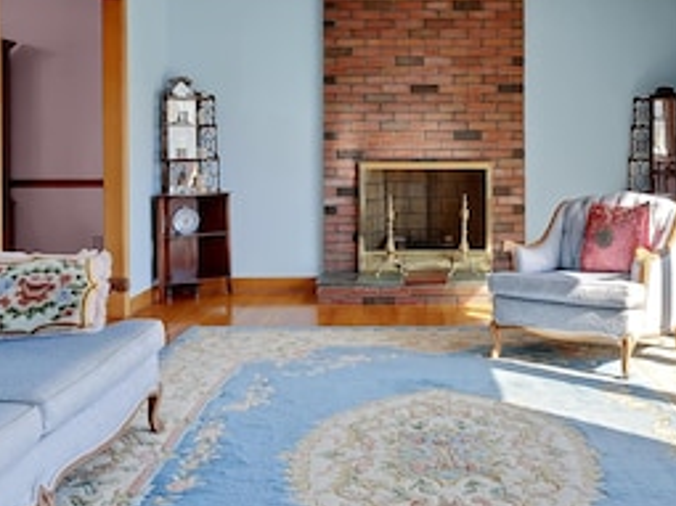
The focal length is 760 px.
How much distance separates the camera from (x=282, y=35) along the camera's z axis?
604cm

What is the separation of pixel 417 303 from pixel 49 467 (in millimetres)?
3735

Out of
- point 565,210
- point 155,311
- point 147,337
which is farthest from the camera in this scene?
point 155,311

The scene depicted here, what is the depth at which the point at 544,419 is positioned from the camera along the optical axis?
10.1ft

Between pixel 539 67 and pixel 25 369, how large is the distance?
4.67 metres

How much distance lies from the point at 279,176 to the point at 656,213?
3068 mm

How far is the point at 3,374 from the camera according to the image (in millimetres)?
2346

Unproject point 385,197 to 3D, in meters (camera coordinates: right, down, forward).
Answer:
(0.41, -0.46, 6.13)

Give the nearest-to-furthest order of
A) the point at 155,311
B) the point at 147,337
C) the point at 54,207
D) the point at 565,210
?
the point at 147,337
the point at 565,210
the point at 155,311
the point at 54,207

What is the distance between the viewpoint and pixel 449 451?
9.08 feet

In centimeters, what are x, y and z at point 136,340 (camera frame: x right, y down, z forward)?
(-71, 30, 286)

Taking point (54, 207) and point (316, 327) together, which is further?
point (54, 207)

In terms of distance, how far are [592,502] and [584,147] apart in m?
4.08

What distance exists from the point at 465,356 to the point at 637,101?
285 cm

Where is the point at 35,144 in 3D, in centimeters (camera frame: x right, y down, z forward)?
(-255, -96, 679)

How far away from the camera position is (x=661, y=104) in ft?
18.0

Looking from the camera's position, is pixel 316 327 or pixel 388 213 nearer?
pixel 316 327

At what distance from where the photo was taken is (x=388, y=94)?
6.01 metres

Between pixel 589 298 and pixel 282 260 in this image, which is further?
pixel 282 260

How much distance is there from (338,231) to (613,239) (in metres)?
2.53

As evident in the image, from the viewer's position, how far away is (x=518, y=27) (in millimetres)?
5842

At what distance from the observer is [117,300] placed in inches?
211

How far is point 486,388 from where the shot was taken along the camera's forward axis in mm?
3514
